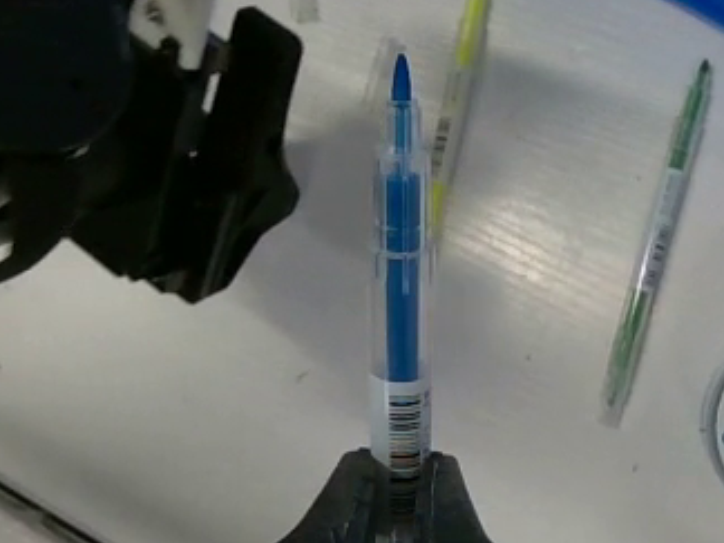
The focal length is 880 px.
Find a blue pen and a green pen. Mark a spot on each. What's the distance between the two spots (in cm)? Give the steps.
Blue pen: pixel (403, 173), depth ≈ 12.0 cm
Green pen: pixel (646, 280), depth ≈ 33.5 cm
Difference across the image ≈ 8.5 cm
Depth difference = 33.5 − 12.0 = 21.5 cm
Straight-line distance = √(difference across the image² + depth difference²) = √(8.5² + 21.5²) = 23.1 cm
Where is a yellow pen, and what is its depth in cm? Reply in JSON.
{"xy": [468, 54], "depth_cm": 36.0}
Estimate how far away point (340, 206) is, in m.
0.377
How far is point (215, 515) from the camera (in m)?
0.388
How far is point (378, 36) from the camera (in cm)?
37.5
